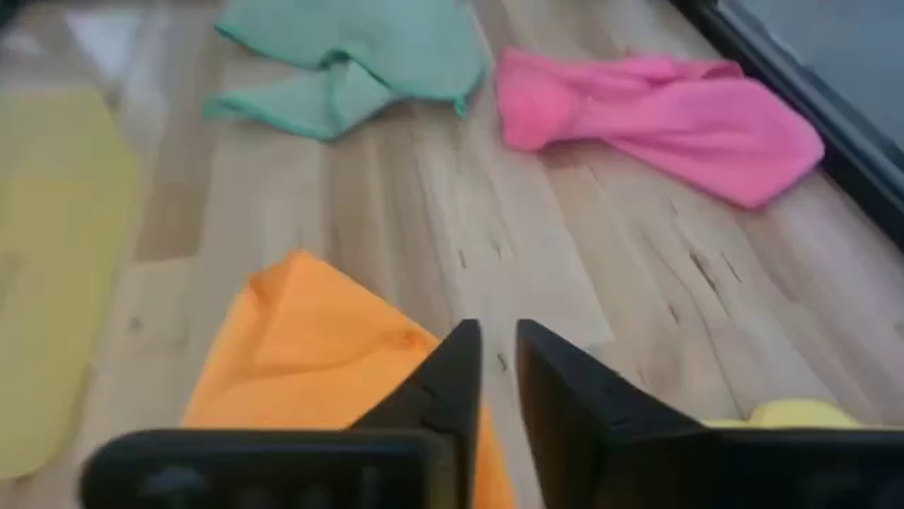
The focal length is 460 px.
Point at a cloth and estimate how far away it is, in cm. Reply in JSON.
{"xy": [692, 118], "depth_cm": 36.9}
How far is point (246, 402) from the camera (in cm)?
24.7
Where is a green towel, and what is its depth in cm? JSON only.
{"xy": [390, 50], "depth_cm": 41.1}
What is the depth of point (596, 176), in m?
0.36
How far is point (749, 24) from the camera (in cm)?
46.7
